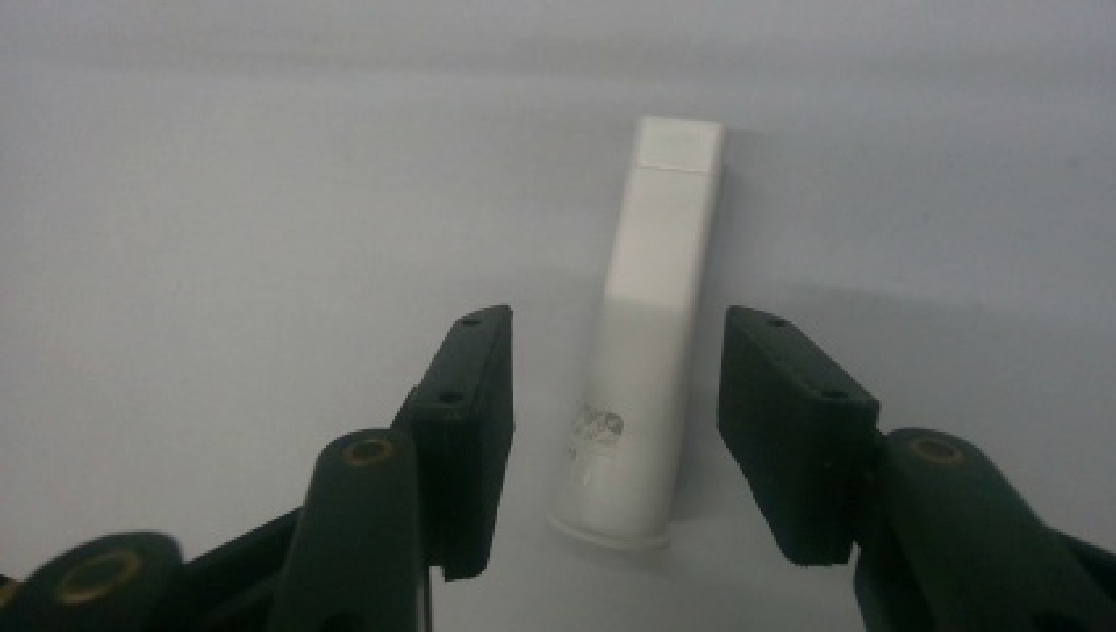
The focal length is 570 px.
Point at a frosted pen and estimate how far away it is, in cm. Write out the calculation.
Pixel: (609, 512)
Endpoints: (605, 542), (678, 119)
Size in the image = √((678 − 605)² + (542 − 119)²) = 429 px
Real size ≈ 8.8 cm
Depth = focal length × real size ÷ size in the image = 570 × 8.8 ÷ 429 = 11.7 cm
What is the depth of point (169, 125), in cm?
17.7
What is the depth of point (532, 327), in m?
0.145
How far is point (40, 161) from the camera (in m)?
0.188
